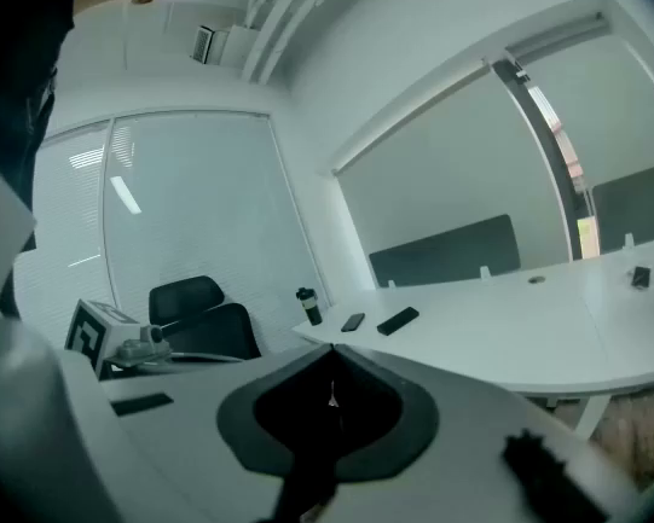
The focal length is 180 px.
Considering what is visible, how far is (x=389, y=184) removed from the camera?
3.605 feet

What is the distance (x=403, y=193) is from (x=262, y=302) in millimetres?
1100

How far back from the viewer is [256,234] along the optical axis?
1113 mm

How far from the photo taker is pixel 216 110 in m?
1.035

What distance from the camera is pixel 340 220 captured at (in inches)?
55.44

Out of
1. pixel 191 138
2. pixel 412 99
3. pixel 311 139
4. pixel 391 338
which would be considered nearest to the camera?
pixel 391 338

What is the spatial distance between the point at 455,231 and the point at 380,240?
61.4cm

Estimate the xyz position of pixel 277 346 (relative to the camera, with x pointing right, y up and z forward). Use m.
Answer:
(-0.313, -0.533, 1.084)

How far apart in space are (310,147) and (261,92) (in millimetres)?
745

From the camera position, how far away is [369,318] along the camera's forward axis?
80.6 cm

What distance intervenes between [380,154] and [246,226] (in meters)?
1.006

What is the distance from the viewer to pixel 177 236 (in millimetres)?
875

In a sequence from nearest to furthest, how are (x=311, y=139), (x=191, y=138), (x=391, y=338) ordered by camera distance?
(x=391, y=338) → (x=191, y=138) → (x=311, y=139)

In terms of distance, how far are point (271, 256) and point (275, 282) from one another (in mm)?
163

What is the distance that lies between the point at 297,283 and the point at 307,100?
156.0 cm

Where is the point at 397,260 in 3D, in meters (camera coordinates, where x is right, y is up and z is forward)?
(0.409, 0.005, 1.021)

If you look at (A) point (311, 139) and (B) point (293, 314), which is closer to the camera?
(B) point (293, 314)

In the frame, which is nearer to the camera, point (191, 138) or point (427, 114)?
point (427, 114)

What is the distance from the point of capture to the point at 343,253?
1.380 m

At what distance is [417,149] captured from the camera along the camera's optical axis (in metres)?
0.878

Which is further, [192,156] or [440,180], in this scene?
[192,156]

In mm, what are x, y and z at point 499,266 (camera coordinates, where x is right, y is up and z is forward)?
(716, -29, 583)

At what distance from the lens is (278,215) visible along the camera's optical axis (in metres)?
1.208
